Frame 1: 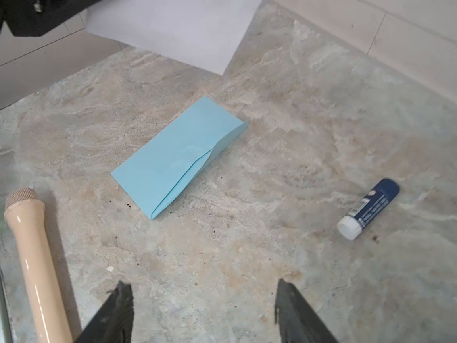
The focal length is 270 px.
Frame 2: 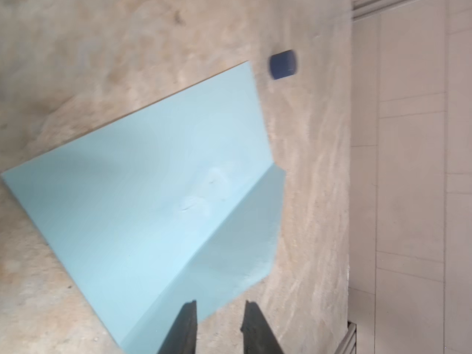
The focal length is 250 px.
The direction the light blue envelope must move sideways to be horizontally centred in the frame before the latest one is right.
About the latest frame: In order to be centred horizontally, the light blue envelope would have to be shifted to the right.
